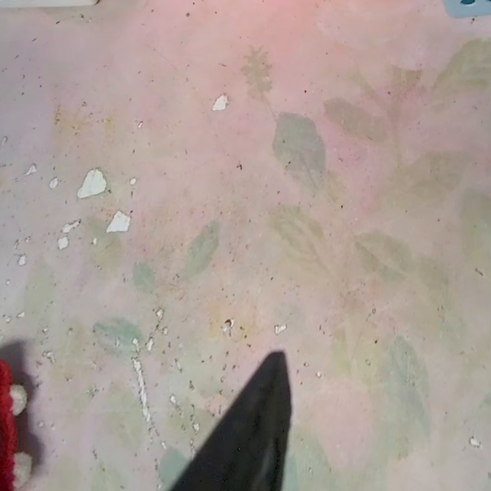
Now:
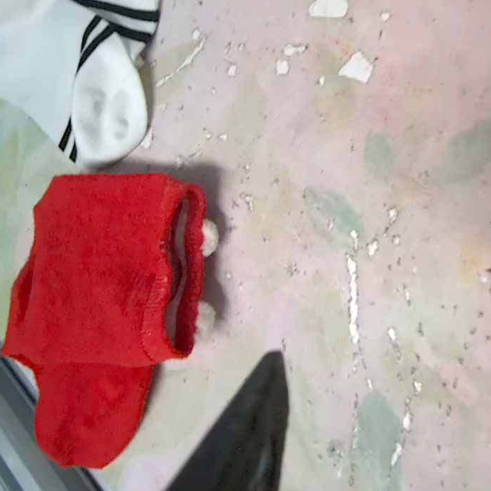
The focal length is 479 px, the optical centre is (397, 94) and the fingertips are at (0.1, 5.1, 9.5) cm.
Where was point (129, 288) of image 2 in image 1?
out of view
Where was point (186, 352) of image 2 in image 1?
out of view
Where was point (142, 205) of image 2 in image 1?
out of view
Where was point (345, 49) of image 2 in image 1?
[108, 212]
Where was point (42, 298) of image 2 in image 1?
out of view
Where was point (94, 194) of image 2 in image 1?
out of view
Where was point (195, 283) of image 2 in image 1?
[9, 439]
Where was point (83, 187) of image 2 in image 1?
out of view
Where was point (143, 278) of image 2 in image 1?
out of view
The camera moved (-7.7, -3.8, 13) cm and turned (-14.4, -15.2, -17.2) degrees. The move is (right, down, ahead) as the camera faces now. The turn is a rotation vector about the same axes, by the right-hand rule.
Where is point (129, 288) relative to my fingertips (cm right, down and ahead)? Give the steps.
Match in image 1: out of view, so can't triangulate
Depth by eye ~ 22.3 cm
Right of the camera ~ -12.6 cm
Down from the camera ~ 8.4 cm
From the fingertips = (right, down, depth) - fingertips = (-12.6, 8.4, 22.3) - (0.1, 5.1, 9.5) = (-12.7, 3.3, 12.8) cm
Is that point where the fingertips would close? no
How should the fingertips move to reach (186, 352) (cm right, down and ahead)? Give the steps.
Match in image 1: out of view, so can't triangulate
Depth by eye ~ 21.1 cm
Right of the camera ~ -9.3 cm
Down from the camera ~ 10.6 cm
From the fingertips = (right, down, depth) - fingertips = (-9.3, 10.6, 21.1) - (0.1, 5.1, 9.5) = (-9.4, 5.5, 11.6) cm
Is that point where the fingertips would close? no
